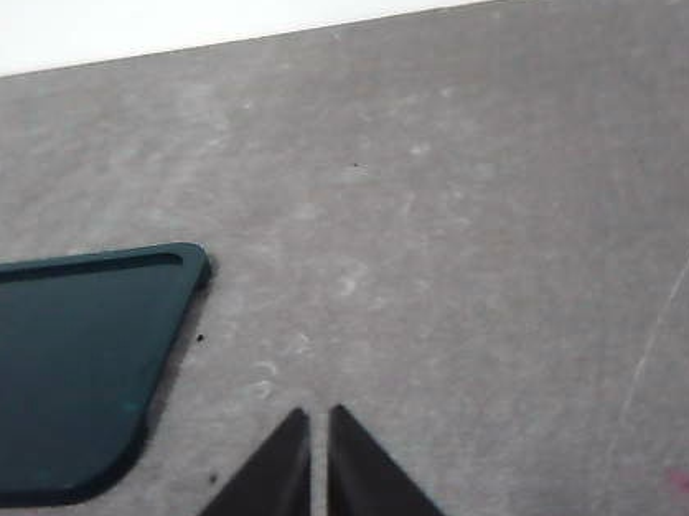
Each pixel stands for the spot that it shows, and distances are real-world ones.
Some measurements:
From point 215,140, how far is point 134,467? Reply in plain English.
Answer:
~29.2 cm
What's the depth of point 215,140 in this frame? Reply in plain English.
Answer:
Depth: 52.3 cm.
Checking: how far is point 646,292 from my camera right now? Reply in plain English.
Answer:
Around 31.0 cm.
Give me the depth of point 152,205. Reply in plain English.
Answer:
46.0 cm or so.
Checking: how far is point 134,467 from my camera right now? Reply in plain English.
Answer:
Roughly 28.1 cm from the viewpoint.
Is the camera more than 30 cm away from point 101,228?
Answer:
Yes.
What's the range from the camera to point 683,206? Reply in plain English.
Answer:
Somewhere near 35.6 cm.
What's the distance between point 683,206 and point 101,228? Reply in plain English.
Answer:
roughly 32.0 cm
